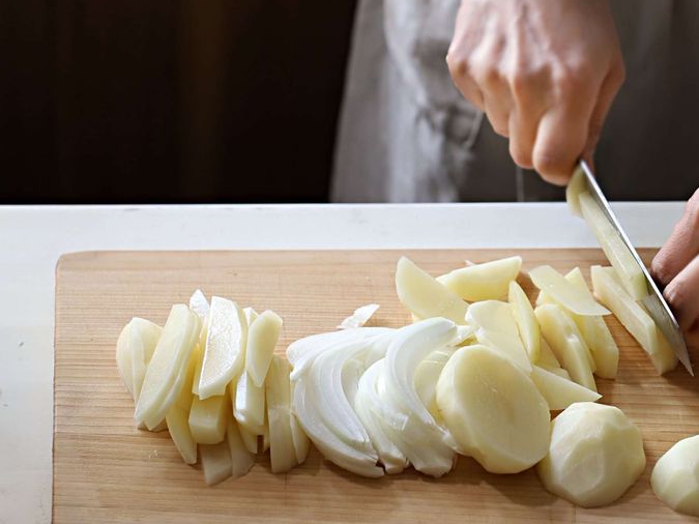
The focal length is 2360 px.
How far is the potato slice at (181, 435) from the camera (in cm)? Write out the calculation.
Edge pixels: (175, 405), (192, 465)
True size ≈ 3.1 cm
Apparent size = √((192 − 175)² + (465 − 405)²) = 62 px
Distance from the camera = focal length × true size / apparent size = 2360 × 3.1 / 62 = 118.0 cm
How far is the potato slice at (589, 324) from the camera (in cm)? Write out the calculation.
Edge pixels: (571, 269), (613, 379)
True size ≈ 6.3 cm
Apparent size = √((613 − 571)² + (379 − 269)²) = 118 px
Distance from the camera = focal length × true size / apparent size = 2360 × 6.3 / 118 = 126.0 cm
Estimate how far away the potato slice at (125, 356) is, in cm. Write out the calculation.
Edge pixels: (129, 322), (131, 397)
True size ≈ 3.9 cm
Apparent size = √((131 − 129)² + (397 − 322)²) = 75 px
Distance from the camera = focal length × true size / apparent size = 2360 × 3.9 / 75 = 122.7 cm
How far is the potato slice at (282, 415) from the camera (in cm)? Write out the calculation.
Edge pixels: (274, 358), (284, 473)
True size ≈ 5.8 cm
Apparent size = √((284 − 274)² + (473 − 358)²) = 115 px
Distance from the camera = focal length × true size / apparent size = 2360 × 5.8 / 115 = 119.0 cm
